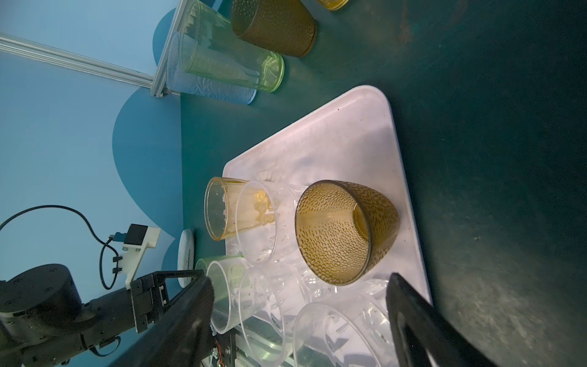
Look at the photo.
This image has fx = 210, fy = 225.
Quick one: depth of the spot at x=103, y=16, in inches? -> 22.1 inches
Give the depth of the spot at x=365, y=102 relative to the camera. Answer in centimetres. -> 22.7 centimetres
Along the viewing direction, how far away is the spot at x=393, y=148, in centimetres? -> 20.3 centimetres
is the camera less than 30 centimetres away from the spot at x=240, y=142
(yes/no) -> no
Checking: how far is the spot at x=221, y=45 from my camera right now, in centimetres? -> 26.3 centimetres
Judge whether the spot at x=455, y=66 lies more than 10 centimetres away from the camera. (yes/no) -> yes
